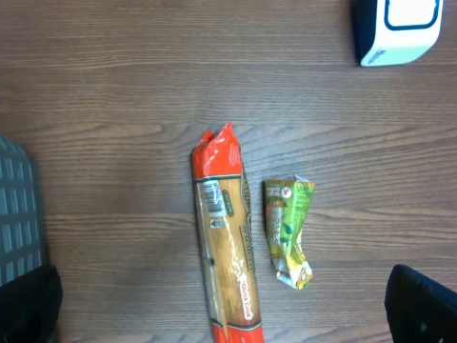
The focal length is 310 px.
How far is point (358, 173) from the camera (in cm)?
44.6
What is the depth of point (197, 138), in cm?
43.3
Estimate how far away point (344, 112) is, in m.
0.451
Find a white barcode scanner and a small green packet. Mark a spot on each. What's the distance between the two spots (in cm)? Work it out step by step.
White barcode scanner: pixel (398, 24), depth ≈ 39.5 cm
Small green packet: pixel (288, 191), depth ≈ 37.9 cm
Offset in the image plane ≈ 26.0 cm
Depth offset = 39.5 - 37.9 = 1.6 cm
Straight-line distance = sqrt(offset in the image plane^2 + depth offset^2) = sqrt(26.0^2 + 1.6^2) = 26.0 cm
